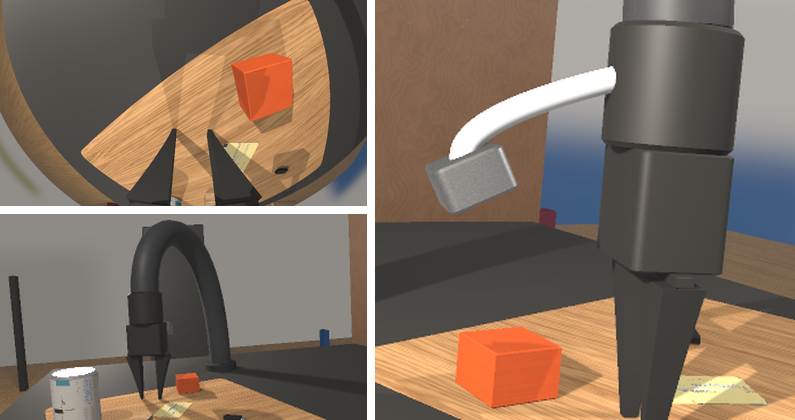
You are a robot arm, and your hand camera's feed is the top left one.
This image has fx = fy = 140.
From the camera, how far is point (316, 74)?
4.7 inches.

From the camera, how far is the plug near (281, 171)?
7.9 inches.

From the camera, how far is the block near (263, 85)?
3.8 inches.

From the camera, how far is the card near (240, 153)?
7.0 inches.

